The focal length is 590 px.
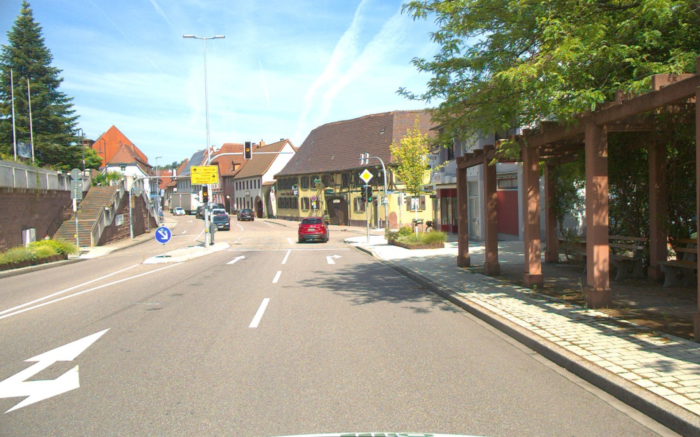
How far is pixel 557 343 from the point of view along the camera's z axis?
6.90m

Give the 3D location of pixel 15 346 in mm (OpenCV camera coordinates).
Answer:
(-4088, 1508, 7062)

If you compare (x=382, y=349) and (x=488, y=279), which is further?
(x=488, y=279)

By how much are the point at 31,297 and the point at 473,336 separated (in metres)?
9.42

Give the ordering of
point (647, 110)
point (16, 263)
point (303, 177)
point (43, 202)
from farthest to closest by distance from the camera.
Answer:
point (303, 177)
point (43, 202)
point (16, 263)
point (647, 110)

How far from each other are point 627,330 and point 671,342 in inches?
28.4

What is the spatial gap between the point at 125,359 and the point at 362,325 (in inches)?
133

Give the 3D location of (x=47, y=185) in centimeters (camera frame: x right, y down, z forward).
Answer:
(-1955, -179, 3738)

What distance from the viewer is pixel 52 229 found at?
39.3 m

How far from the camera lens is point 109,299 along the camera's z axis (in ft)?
37.1

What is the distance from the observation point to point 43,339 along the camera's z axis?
739 centimetres

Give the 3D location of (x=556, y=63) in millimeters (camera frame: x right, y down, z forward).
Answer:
(2865, -2057, 8404)

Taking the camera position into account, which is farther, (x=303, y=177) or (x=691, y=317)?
(x=303, y=177)

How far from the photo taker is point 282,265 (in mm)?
19206

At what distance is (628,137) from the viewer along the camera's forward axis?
12.0 meters

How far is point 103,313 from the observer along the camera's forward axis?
9.67 meters

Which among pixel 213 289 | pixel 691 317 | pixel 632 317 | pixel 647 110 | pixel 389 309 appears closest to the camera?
pixel 691 317

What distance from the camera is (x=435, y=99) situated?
42.7 ft

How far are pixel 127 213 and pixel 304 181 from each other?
89.8ft

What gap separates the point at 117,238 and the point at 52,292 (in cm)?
3592

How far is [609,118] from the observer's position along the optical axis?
8465 mm

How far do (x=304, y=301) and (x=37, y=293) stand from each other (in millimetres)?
6454

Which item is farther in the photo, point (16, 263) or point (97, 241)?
point (97, 241)
